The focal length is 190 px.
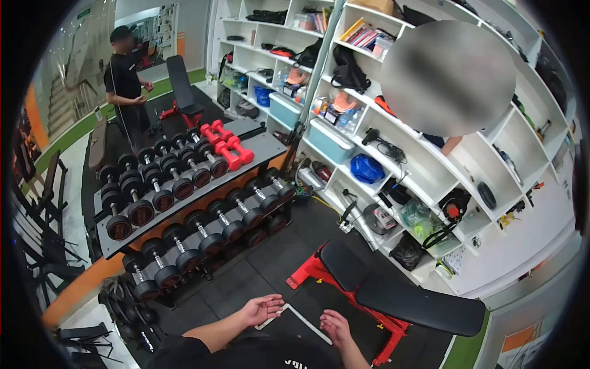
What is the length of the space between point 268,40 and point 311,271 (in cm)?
228.6

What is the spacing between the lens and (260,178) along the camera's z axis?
53.50 inches

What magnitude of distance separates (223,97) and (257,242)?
224.7 cm

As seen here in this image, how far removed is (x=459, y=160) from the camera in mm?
1088

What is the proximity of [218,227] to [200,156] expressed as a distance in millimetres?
464

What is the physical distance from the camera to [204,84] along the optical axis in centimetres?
317.9

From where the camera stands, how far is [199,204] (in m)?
1.106

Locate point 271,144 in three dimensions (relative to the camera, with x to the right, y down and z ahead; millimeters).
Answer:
(-195, -300, 1303)

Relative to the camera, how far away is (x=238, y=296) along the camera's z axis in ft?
3.936

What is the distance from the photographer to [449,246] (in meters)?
1.179

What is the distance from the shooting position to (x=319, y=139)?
1661 millimetres

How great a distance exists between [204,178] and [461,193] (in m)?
1.700

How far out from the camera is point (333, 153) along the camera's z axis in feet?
5.334

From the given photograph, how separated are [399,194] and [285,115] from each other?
4.267 ft

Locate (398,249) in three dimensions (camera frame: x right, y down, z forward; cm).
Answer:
(96.9, 61.3, 159.4)

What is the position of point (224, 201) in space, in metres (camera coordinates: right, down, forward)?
(-0.484, 0.094, 1.161)

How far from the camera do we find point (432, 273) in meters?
1.533

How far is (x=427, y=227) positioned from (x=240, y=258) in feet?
5.068
